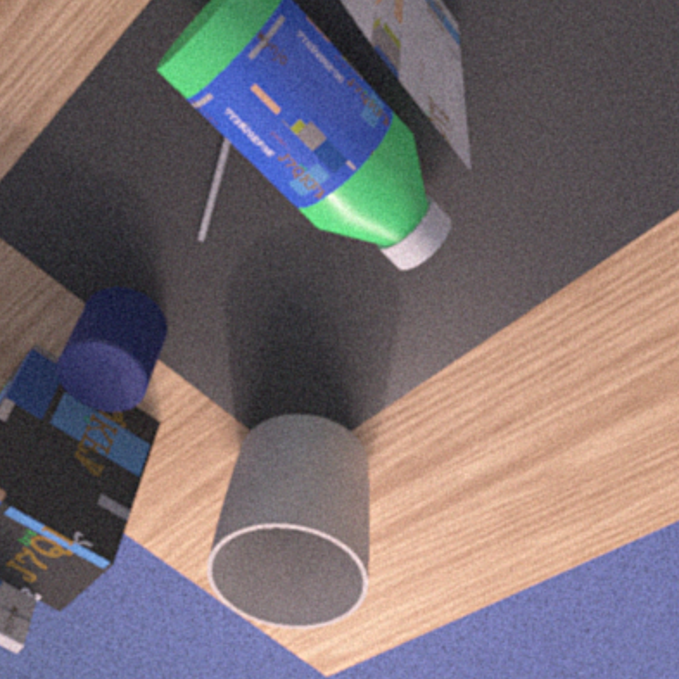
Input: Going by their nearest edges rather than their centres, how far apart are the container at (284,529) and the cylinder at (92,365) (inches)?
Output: Roughly 2.7 in
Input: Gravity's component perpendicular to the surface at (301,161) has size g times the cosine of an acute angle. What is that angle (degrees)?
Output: Roughly 6°
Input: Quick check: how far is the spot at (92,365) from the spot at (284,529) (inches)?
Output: Roughly 6.4 in
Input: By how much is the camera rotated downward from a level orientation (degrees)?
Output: Roughly 53°
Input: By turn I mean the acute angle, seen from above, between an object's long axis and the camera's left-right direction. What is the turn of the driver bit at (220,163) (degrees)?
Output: Roughly 72°
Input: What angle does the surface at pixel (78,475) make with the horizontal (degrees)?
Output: Roughly 90°
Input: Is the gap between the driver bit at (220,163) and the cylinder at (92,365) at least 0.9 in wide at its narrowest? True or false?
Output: True
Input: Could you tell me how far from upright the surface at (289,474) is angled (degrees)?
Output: Roughly 2°
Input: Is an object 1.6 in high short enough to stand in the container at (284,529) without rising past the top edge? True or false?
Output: True
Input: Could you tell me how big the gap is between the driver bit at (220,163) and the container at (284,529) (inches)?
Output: Roughly 4.5 in
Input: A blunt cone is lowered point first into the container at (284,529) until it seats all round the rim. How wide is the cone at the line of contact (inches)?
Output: Roughly 3.0 in
